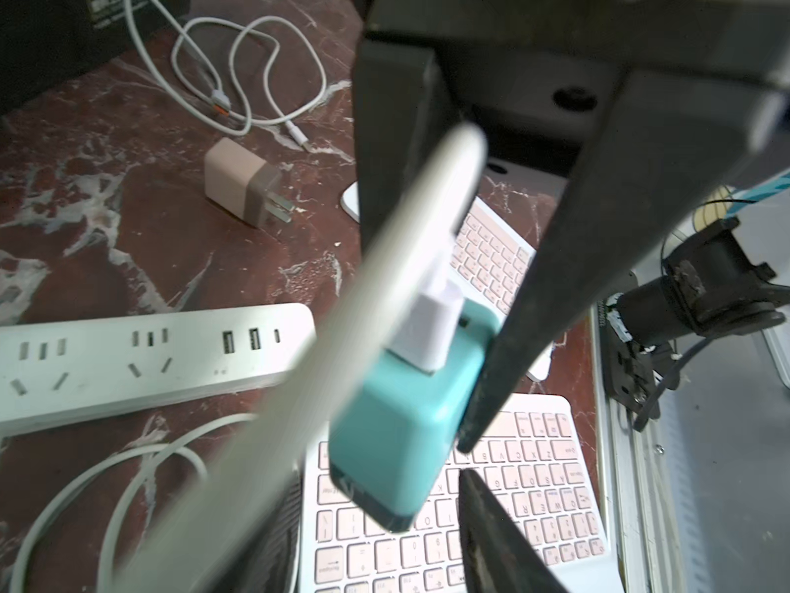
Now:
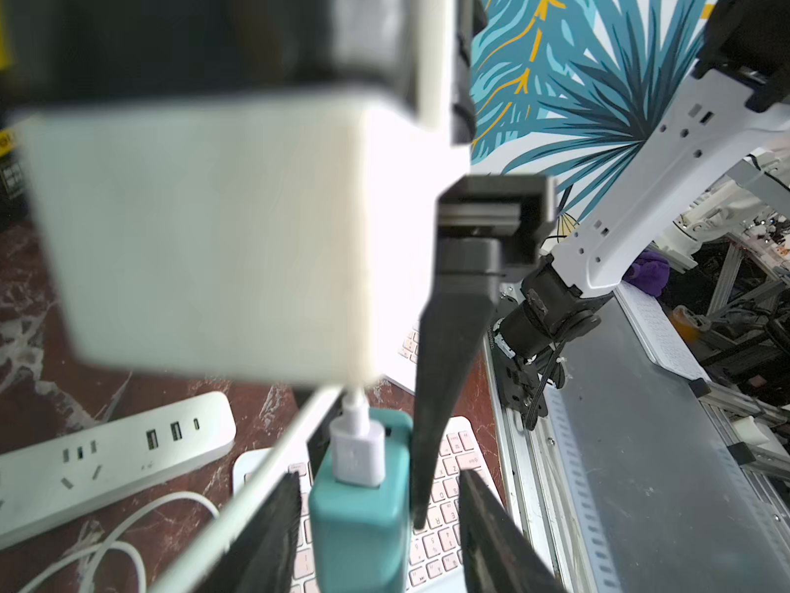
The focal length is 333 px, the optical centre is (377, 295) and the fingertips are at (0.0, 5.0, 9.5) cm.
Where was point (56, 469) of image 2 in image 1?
[124, 352]
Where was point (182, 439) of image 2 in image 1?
[260, 350]
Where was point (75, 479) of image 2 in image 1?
[143, 368]
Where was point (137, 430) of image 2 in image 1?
[213, 327]
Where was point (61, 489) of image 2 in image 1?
[127, 375]
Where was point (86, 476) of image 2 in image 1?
[155, 367]
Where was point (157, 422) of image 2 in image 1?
[235, 324]
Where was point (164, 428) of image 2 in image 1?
[242, 333]
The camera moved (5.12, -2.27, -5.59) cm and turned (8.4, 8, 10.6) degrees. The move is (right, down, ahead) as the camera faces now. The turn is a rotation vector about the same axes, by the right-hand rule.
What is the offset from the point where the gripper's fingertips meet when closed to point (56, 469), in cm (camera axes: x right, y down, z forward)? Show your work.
Same point in image 1: (124, 352)
Lens distortion: small
Corrected for the turn = (124, 352) rotated by (-8.4, -8, -10.6) degrees = (48, 475)
Parallax in x = 48 - 56 = -8 px, too small to triangulate
Estimated depth ≈ 19.5 cm
Right of the camera ≈ -18.9 cm
Down from the camera ≈ 9.6 cm
Offset = (right, down, depth) - fingertips = (-18.9, 9.6, 19.5) - (0.0, 5.0, 9.5) = (-18.9, 4.6, 10.0) cm
Between the fingers? no
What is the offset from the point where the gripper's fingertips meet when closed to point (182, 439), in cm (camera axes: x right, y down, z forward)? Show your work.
Same point in image 1: (260, 350)
Lens distortion: small
Corrected for the turn = (260, 350) rotated by (-8.4, -8, -10.6) degrees = (217, 434)
Parallax in x = 217 - 182 = 35 px
Pixels from centre = 217 - 377 = -160 px
Depth = (focal length * move right - pixels from centre * move ahead) / parallax = (333 * 5.12 - (-160) * (-5.59)) / 35 = (1704.96 - 894.4) / 35 = 810.56 / 35 = 23.2 cm
Right of the camera ≈ -13.6 cm
Down from the camera ≈ 9.5 cm
Offset = (right, down, depth) - fingertips = (-13.6, 9.5, 23.2) - (0.0, 5.0, 9.5) = (-13.6, 4.5, 13.7) cm
Between the fingers? no
